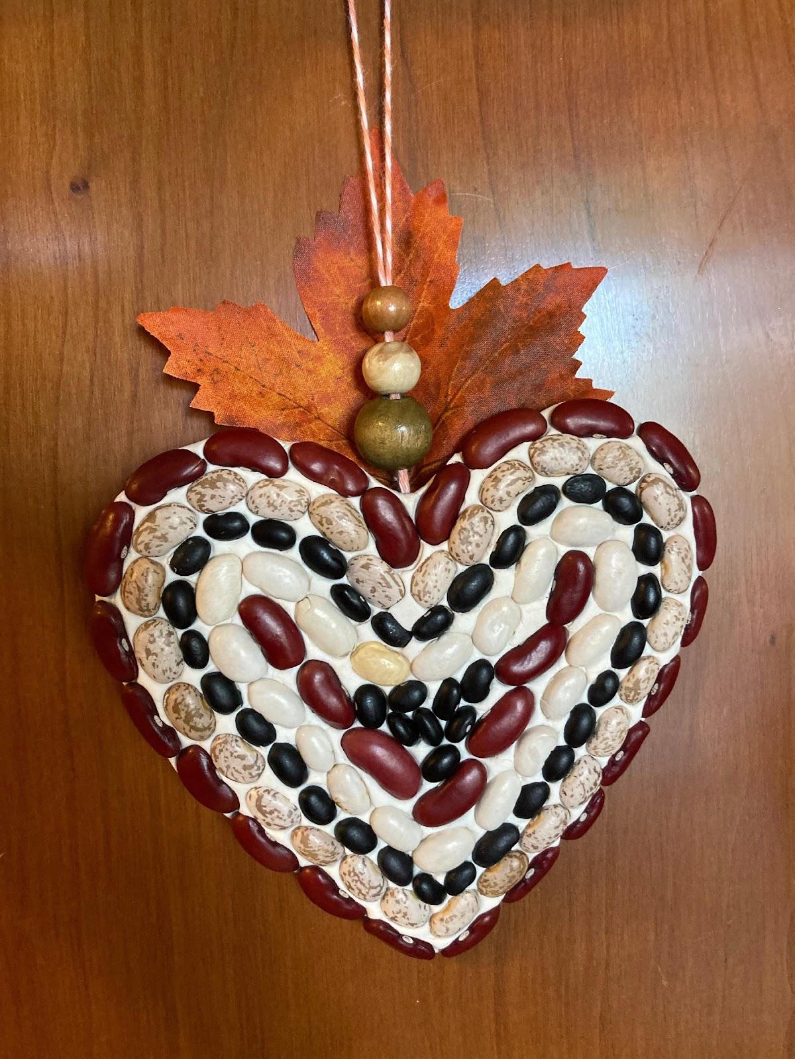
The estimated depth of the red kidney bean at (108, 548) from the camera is 230mm.
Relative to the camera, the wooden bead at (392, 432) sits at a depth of 232mm.
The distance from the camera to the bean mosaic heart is 238mm.
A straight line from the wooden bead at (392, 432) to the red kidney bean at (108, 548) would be 57mm long.
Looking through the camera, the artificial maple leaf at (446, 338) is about 247mm away.
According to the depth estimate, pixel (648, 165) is 260mm from the camera.
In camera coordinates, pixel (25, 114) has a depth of 243mm.
